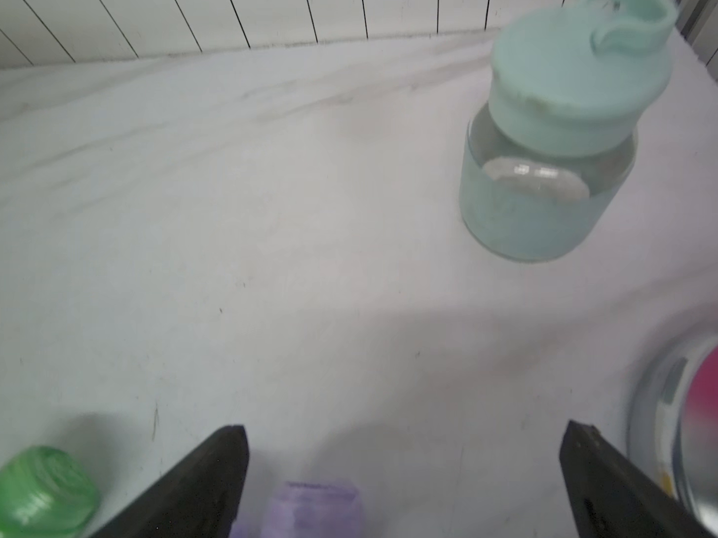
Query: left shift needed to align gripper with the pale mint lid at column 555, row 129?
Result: Nope
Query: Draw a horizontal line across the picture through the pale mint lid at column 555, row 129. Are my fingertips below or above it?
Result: Below
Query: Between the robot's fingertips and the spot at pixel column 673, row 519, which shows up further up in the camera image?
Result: The robot's fingertips
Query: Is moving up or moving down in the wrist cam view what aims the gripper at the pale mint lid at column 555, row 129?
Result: Up
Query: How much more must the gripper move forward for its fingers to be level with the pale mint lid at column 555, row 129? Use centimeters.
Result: 7.8 cm
